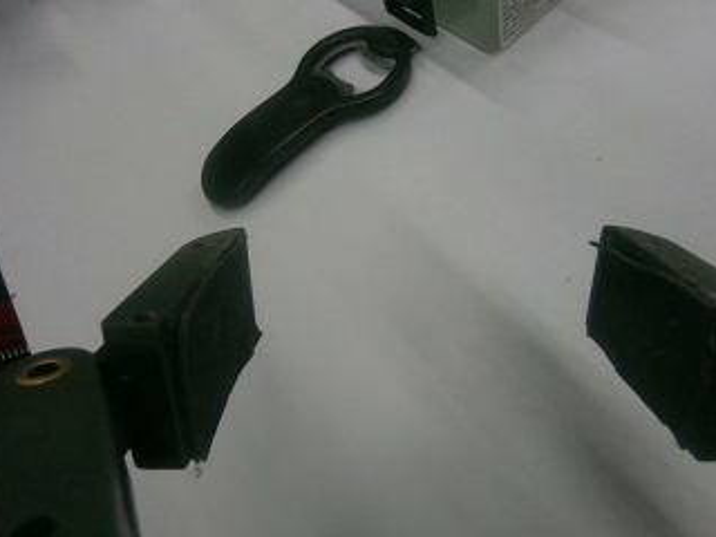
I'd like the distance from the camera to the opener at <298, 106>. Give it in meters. About 0.185 meters
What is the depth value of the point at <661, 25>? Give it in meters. About 0.162 meters
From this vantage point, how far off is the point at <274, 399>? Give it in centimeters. About 14.5 centimeters
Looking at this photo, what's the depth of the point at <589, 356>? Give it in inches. About 4.9 inches
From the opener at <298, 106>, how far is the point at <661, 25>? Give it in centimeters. About 13.2 centimeters
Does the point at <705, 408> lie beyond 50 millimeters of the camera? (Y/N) Y
